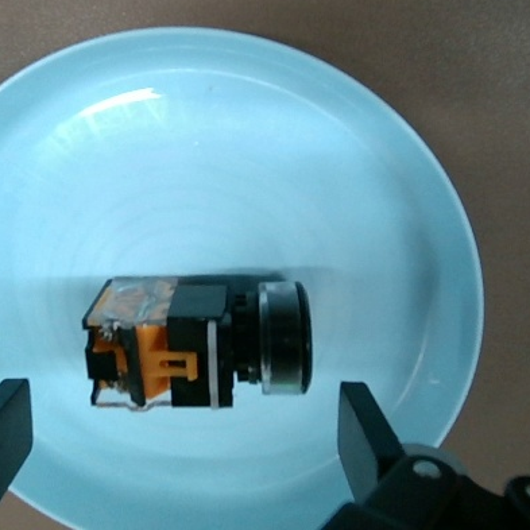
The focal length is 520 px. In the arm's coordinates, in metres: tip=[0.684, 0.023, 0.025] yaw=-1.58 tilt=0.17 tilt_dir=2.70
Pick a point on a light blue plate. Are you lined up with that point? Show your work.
Light blue plate: at (186, 140)
Spot straight below the gripper: (194, 364)
Offset right in the image ≈ 0.001 m
Offset up in the image ≈ 0.082 m
Image right, in the arm's axes = (cos(yaw), sin(yaw)) = (cos(-1.58), sin(-1.58)) = (-0.009, -1.000)
Image up, in the arm's axes = (-sin(yaw), cos(yaw)) = (1.000, -0.009)
Move = offset right × image right + offset up × image up = 0.001 × (-0.009, -1.000) + 0.082 × (1.000, -0.009) = (0.082, -0.002) m
New position = tip + move = (0.684, 0.023) + (0.082, -0.002) = (0.766, 0.021) m
Distance to move = √(0.082² + (-0.002)²) = 0.082 m
Lined up (within 0.02 m)? 0.082 ≥ 0.02, so no
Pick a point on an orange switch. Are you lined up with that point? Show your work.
Orange switch: at (193, 348)
Spot straight below the gripper: (194, 364)
Offset right in the image ≈ 0.005 m
Offset up in the image ≈ 0.026 m
Image right, in the arm's axes = (cos(yaw), sin(yaw)) = (cos(-1.58), sin(-1.58)) = (-0.009, -1.000)
Image up, in the arm's axes = (-sin(yaw), cos(yaw)) = (1.000, -0.009)
Move = offset right × image right + offset up × image up = 0.005 × (-0.009, -1.000) + 0.026 × (1.000, -0.009) = (0.026, -0.005) m
New position = tip + move = (0.684, 0.023) + (0.026, -0.005) = (0.710, 0.018) m
Distance to move = √(0.026² + (-0.005)²) = 0.026 m
Lined up (within 0.02 m)? 0.026 ≥ 0.02, so no
